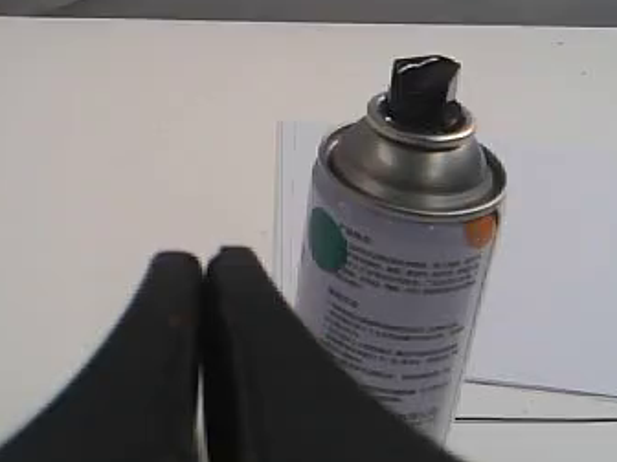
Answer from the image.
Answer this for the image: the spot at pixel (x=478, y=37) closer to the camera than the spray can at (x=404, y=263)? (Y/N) N.
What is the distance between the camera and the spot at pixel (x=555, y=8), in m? 0.866 m.
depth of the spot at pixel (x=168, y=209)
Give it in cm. 48.3 cm.
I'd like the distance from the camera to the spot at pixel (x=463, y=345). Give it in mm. 312 mm.
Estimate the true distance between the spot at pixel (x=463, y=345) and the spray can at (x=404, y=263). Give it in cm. 4.8 cm.
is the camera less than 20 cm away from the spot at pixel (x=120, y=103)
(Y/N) N.
